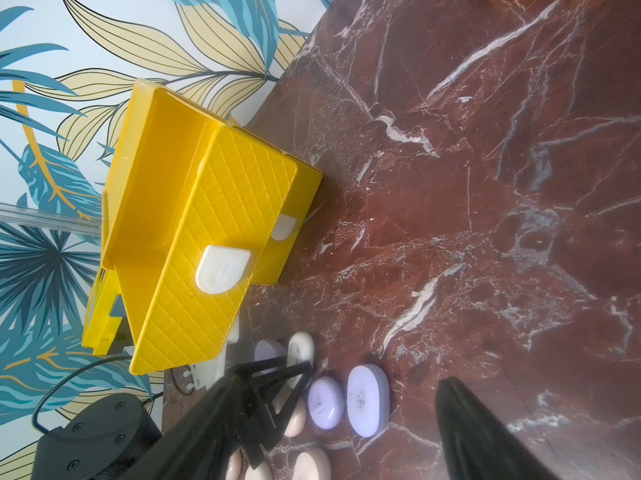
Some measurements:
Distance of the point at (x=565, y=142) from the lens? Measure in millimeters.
204 mm
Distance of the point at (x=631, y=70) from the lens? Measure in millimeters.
182 mm
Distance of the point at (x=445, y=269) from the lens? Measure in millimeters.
257 mm
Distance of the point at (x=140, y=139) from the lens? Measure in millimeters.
283 mm
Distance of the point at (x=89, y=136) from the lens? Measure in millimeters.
644 mm
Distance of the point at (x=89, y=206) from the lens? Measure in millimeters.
808 mm
